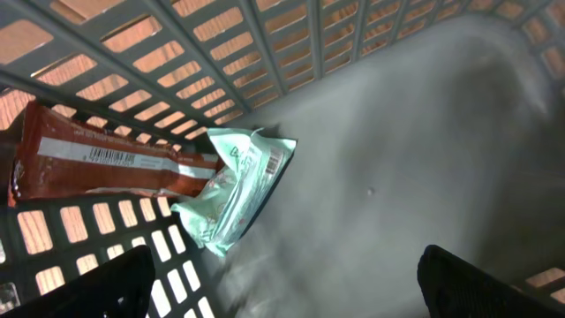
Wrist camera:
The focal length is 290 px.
Is the red snack bar at (77,159) a place that the teal packet at (216,213) reaches by moving closer to the camera or farther from the camera?
Answer:
Closer
From the camera's view, compared with the red snack bar at (77,159), is the teal packet at (216,213) right or left?
Answer:
Right
To be placed on the teal packet at (216,213), does the red snack bar at (77,159) have to go down or up in the frame?
Answer:
Down
